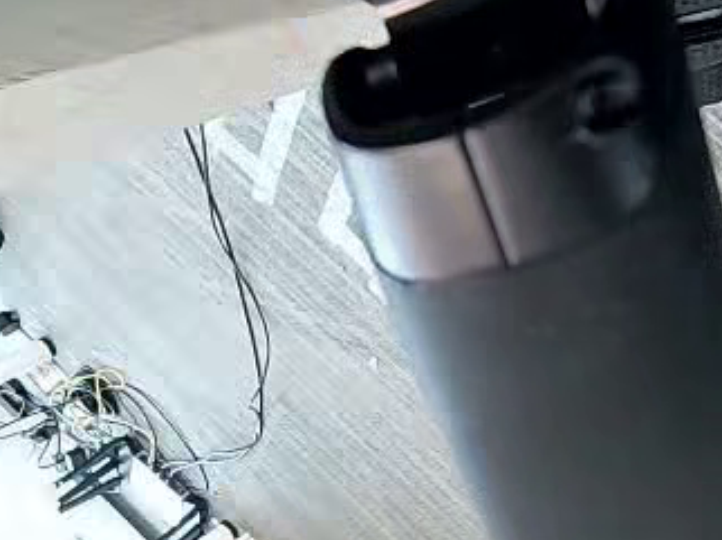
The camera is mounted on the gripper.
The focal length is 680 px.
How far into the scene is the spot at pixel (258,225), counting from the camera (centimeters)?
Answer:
97.5
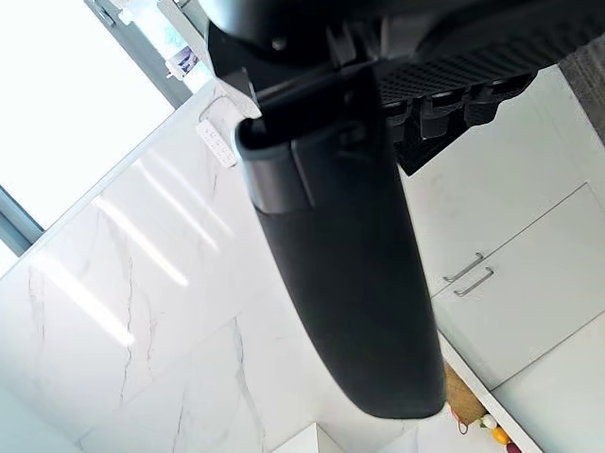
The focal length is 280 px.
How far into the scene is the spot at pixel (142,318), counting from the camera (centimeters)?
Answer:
101.2
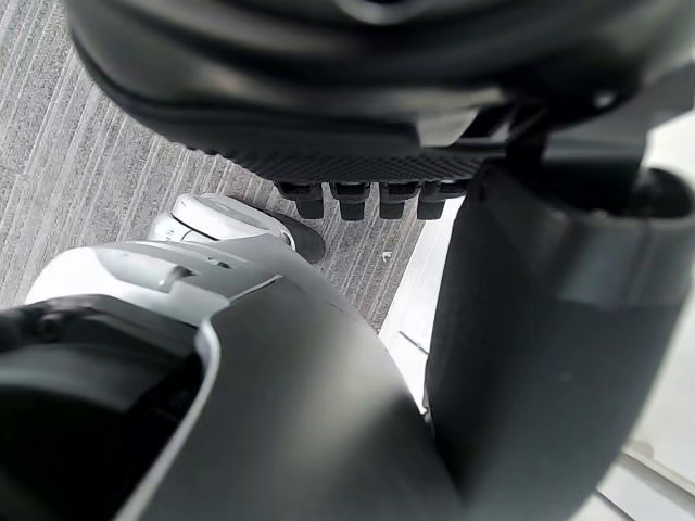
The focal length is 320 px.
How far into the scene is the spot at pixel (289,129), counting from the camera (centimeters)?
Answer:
6.2
